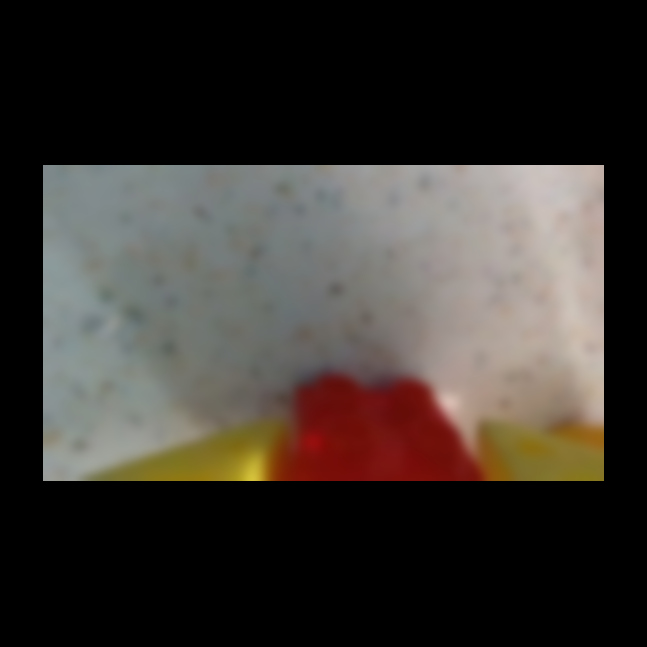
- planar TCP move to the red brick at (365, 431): Left 3 mm, then up 7 mm
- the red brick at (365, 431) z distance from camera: 86 mm
